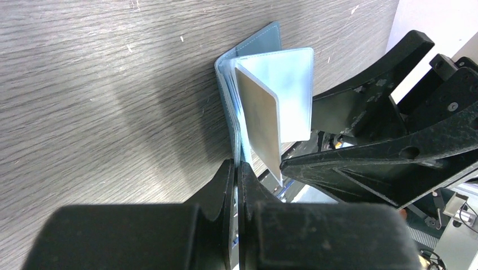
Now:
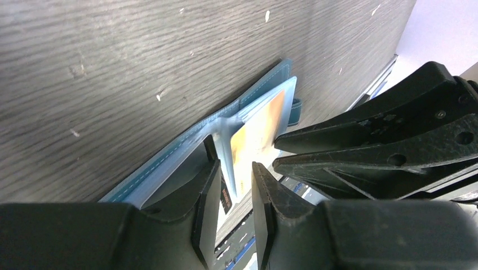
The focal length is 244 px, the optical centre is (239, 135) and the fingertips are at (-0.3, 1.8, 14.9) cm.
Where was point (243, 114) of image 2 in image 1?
[243, 59]
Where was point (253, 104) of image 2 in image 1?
[253, 55]
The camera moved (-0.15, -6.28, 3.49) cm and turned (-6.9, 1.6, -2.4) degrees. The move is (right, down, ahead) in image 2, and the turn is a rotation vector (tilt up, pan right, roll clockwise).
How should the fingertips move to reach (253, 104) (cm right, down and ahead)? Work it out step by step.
In image 1: (253, 55)
Lens distortion: small
With the camera's turn undone = (253, 55) rotated by (6.9, -1.6, 2.4) degrees = (251, 22)
Shift in y = 22 − 104 = -82 px
Pixels from centre = 22 − 135 = -113 px
Depth = (focal length × move down − pixels from centre × move ahead) ÷ shift = (244 × (-6.28) − (-113) × 3.49) ÷ (-82) = (-1532.32 − (-394.37)) ÷ (-82) = -1137.95 ÷ (-82) = 13.9 cm
Right of the camera = (x − centre x) × depth ÷ focal length = (253 − 239) × 13.9 ÷ 244 = 0.8 cm
Down from the camera = (y − centre y) × depth ÷ focal length = (104 − 135) × 13.9 ÷ 244 = -1.8 cm
Offset = (right, down, depth) − fingertips = (0.8, -1.8, 13.9) − (-0.3, 1.8, 14.9) = (1.1, -3.6, -1.0) cm
Between the fingers? no
